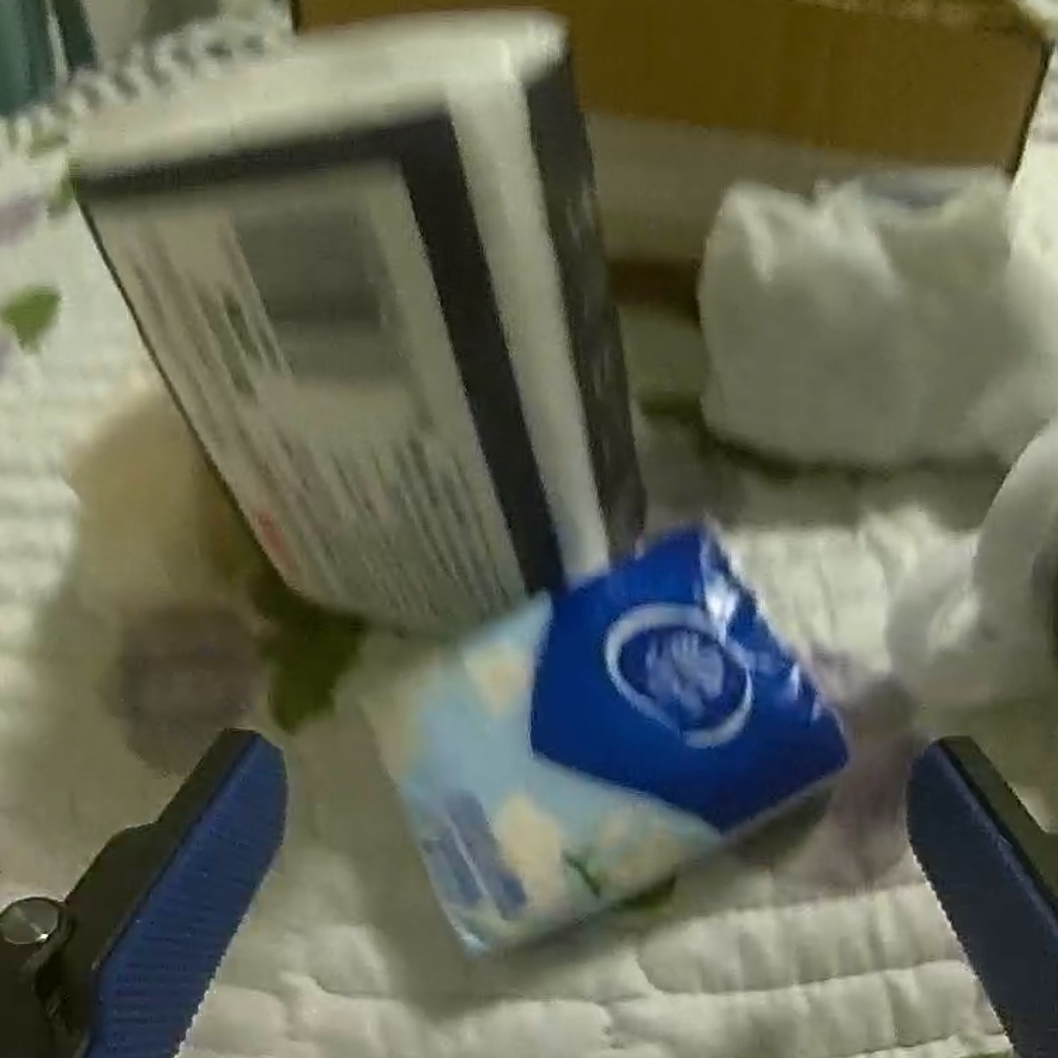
* **the small blue tissue packet breadth:** 2.7in.
* **the small blue tissue packet camera range:** 5.4in.
* **viewer distance to the cardboard box at 782,41:** 7.7in.
